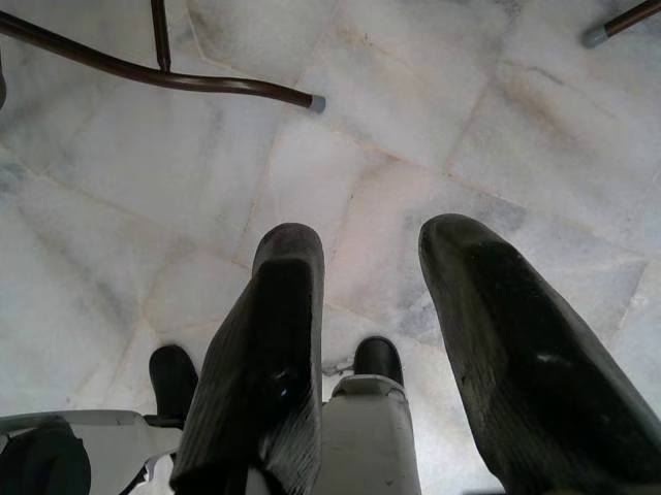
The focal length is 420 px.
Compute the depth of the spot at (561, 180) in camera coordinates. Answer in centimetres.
62.1 centimetres.
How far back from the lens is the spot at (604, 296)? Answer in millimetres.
I'd say 607 millimetres.
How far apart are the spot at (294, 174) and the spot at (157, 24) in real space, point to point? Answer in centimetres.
Estimated: 27.7 centimetres.
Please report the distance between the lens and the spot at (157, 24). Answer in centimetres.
56.5 centimetres.
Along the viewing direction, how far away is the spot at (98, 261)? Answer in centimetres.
Somewhere near 68.1 centimetres.
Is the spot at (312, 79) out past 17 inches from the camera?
Yes.
